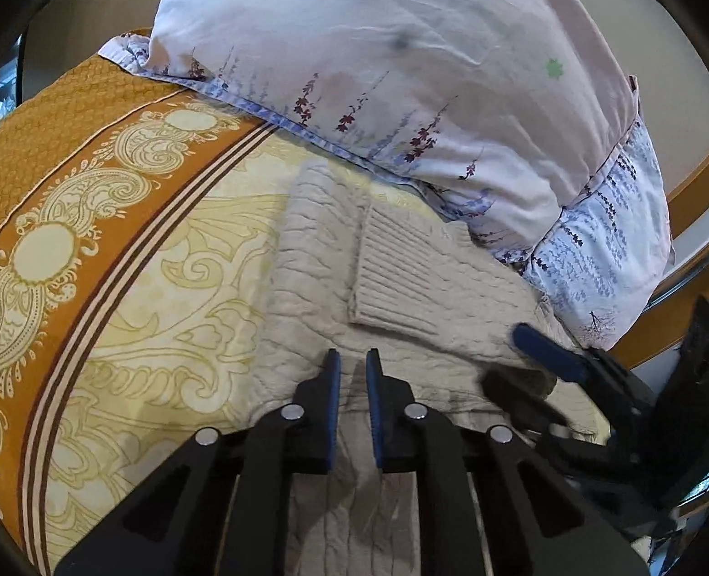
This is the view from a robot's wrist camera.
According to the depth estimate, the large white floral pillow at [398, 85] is 7 inches from the camera.
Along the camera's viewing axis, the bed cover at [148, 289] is 4 inches out.
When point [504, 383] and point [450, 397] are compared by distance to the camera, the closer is point [504, 383].
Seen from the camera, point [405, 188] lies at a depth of 10 inches.
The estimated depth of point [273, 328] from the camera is 5 inches.
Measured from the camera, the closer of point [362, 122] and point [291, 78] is point [291, 78].
